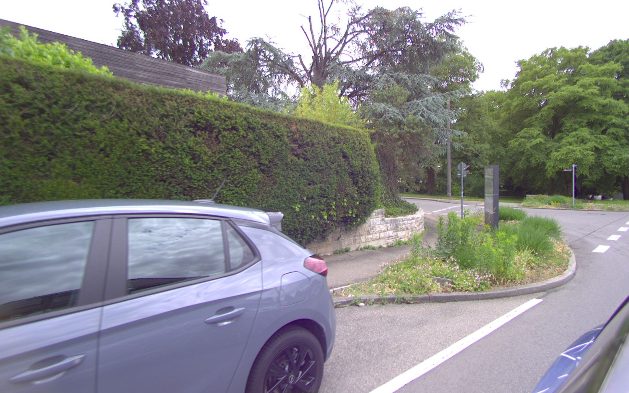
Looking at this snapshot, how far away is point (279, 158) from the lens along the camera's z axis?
5827 mm

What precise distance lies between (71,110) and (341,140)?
15.2 feet

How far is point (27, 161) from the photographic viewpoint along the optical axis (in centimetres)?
366

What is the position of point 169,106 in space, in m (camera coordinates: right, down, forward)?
(-2.03, -1.19, 4.66)

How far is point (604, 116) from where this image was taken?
29.0 metres

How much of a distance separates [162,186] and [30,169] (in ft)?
4.66

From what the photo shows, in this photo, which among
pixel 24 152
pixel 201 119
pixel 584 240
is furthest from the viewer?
pixel 584 240

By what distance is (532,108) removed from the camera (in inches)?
1400

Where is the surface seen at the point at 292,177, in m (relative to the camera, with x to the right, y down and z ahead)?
(-0.32, -0.27, 6.00)

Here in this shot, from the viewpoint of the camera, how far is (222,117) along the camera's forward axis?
5147 millimetres

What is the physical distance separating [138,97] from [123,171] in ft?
3.30

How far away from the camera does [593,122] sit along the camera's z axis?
1205 inches

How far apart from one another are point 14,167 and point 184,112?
2.05 metres

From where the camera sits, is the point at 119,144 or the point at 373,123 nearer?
the point at 119,144

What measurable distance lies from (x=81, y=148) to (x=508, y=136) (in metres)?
39.8

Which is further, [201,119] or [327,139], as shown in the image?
[327,139]

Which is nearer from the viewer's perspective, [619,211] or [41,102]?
[41,102]

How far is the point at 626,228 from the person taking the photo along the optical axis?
12.9 metres

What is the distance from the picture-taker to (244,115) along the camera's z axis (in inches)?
213

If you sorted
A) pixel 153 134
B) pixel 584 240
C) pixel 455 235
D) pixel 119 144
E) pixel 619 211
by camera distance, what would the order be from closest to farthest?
pixel 119 144
pixel 153 134
pixel 455 235
pixel 584 240
pixel 619 211

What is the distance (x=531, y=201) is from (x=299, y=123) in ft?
78.4

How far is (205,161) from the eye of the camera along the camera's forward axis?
496cm

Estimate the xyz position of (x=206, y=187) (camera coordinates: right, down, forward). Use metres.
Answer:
(-1.60, -0.08, 5.01)
